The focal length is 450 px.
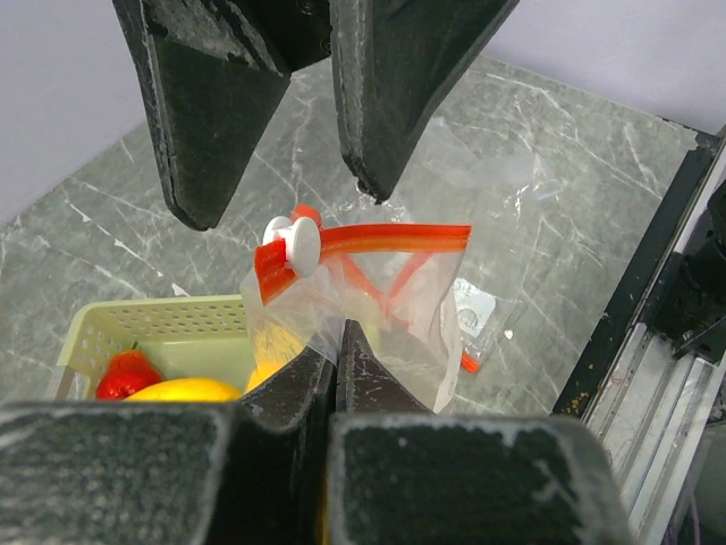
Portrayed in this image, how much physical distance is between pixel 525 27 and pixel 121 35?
60.8 centimetres

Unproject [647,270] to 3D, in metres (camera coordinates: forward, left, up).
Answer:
(0.512, -0.332, 0.006)

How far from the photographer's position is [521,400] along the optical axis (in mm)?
442

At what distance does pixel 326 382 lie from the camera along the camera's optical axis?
0.318 ft

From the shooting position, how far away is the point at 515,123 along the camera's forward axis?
0.648m

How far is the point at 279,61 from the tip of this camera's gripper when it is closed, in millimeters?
98

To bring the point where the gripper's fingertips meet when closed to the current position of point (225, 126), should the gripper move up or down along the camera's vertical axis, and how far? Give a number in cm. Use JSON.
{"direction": "up", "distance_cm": 6.2}

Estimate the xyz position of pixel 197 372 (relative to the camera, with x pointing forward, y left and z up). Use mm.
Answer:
(473, 175, -104)

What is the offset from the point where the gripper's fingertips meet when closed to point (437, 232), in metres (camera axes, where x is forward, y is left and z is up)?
(0.006, -0.025, 0.034)

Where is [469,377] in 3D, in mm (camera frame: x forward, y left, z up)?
(457, -111, -105)

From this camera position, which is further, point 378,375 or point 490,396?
point 490,396

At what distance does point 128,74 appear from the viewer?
644mm

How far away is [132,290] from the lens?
1.758 ft

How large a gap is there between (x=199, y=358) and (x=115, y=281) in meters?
0.164

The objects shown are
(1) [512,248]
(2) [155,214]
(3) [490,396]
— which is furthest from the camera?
(2) [155,214]

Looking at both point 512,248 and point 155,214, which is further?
point 155,214

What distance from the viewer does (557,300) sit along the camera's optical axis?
497 mm

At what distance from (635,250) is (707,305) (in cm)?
9.6

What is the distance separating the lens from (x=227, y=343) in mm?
489

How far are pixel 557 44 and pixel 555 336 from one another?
19.45 inches

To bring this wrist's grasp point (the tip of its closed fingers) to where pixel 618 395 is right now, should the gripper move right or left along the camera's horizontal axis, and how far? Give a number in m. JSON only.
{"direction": "right", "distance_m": 0.255}

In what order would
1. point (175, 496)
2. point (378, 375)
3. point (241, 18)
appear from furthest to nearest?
point (241, 18) > point (378, 375) > point (175, 496)

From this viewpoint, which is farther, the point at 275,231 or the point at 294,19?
the point at 294,19

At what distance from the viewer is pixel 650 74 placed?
64.6 centimetres

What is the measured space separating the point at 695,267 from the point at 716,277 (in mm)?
23

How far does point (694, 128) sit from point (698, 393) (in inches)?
16.56

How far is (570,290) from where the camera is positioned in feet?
1.646
